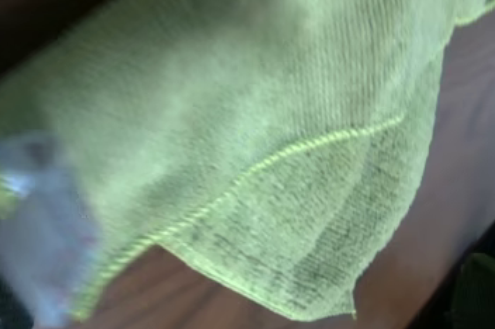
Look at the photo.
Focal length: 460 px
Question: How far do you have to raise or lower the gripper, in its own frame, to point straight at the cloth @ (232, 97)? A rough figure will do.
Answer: up by 2 centimeters

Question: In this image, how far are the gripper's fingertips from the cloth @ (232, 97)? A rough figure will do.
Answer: 5 centimeters

